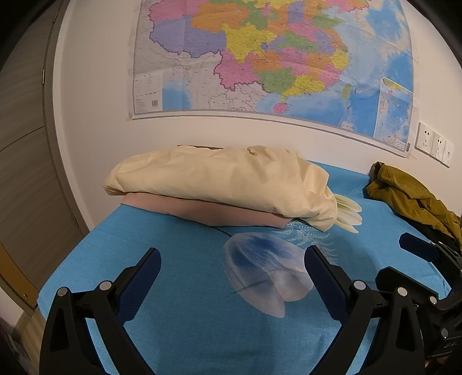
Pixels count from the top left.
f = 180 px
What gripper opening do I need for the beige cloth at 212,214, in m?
0.036 m
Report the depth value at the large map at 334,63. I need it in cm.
29.4 cm
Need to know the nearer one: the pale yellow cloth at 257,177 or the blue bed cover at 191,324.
The blue bed cover
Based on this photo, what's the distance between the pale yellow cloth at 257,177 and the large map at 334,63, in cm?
38.4 cm
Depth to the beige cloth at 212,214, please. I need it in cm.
27.6 cm
